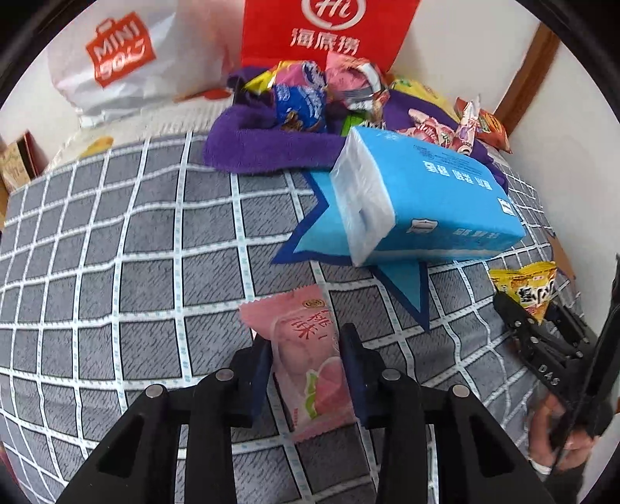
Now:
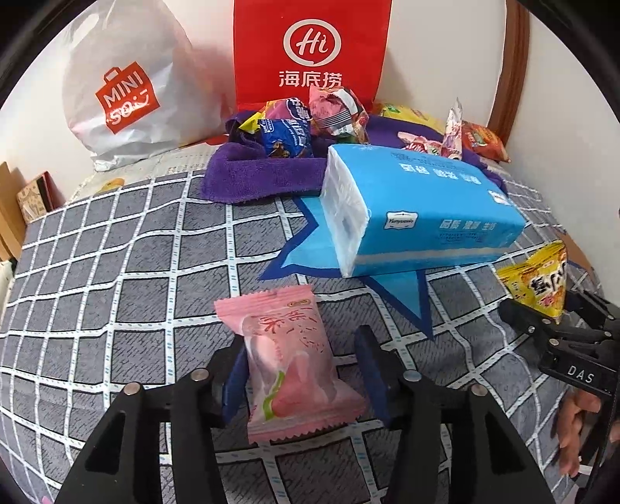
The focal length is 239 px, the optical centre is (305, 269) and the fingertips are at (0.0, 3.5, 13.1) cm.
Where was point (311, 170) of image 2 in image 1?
[326, 146]
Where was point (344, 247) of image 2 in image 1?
[359, 239]
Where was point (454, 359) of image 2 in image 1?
[445, 353]
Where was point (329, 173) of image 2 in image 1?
[348, 155]
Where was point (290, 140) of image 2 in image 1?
[305, 110]
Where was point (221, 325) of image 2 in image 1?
[235, 313]
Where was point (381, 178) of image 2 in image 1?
[406, 176]
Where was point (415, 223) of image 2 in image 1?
[433, 229]
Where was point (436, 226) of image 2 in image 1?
[450, 232]
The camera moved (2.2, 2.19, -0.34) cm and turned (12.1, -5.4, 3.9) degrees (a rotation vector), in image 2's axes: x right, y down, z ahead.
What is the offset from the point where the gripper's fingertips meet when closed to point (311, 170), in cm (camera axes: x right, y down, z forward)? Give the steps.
Same point in image 1: (326, 146)
Lens distortion: too large to triangulate
Depth by eye ≈ 17.8 cm
Right of the camera ≈ 0.5 cm
Down from the camera ≈ -7.8 cm
Offset = (right, down, depth) - fingertips = (0.5, -7.8, 17.8) - (0.0, 3.5, 13.1) = (0.5, -11.3, 4.7) cm
If I closed now, would that point be between the fingertips? no
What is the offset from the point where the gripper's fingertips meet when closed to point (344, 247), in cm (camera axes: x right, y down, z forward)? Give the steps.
Same point in image 1: (359, 239)
Lens distortion: small
Corrected for the turn = (359, 239) rotated by (-12.1, 5.4, -3.9) degrees = (382, 285)
Shift in x = 382 - 344 = 38 px
Pixels from centre = 382 - 305 = 77 px
Depth = (focal length · move right - pixels from centre · move ahead) / shift = (239 · 2.2 - 77 · (-0.34)) / 38 = (525.8 - (-26.18)) / 38 = 551.98 / 38 = 14.5 cm
Right of the camera = (x - centre x) · depth / focal length = (344 - 305) · 14.5 / 239 = 2.4 cm
Down from the camera = (y - centre y) · depth / focal length = (247 - 269) · 14.5 / 239 = -1.3 cm
Offset = (right, down, depth) - fingertips = (2.4, -1.3, 14.5) - (0.0, 3.5, 13.1) = (2.4, -4.8, 1.4) cm
If I closed now, would that point be between the fingertips? no
